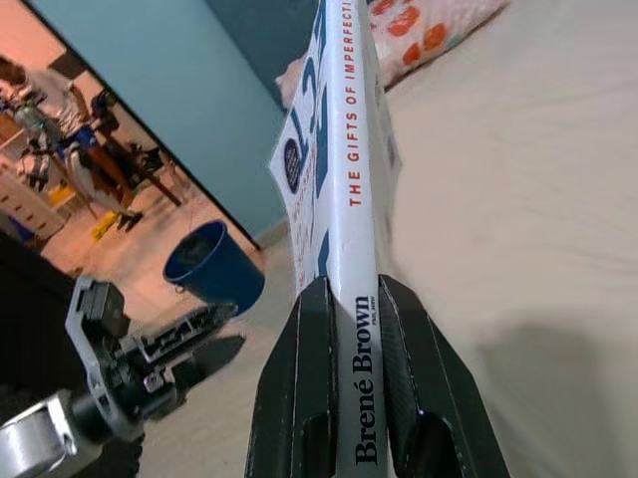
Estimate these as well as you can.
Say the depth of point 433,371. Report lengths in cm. 7.0
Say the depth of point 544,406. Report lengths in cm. 37.3
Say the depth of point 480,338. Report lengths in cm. 46.5
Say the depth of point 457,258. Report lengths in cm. 58.6
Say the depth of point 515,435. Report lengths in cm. 37.0
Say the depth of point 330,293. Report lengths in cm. 9.6
